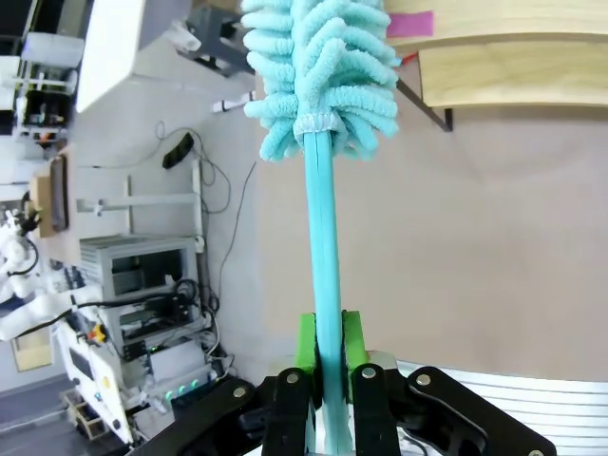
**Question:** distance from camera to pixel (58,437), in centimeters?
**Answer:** Approximately 237.7 centimeters.

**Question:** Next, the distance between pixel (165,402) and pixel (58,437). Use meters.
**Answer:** Estimated: 2.087 meters.

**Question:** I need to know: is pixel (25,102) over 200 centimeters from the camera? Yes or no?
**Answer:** yes

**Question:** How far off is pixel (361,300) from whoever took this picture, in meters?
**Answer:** That's 0.619 meters.

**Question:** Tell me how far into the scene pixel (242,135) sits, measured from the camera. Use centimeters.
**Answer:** It's about 190.2 centimeters away.

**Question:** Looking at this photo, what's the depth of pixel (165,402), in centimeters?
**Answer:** I'd estimate 177.3 centimeters.

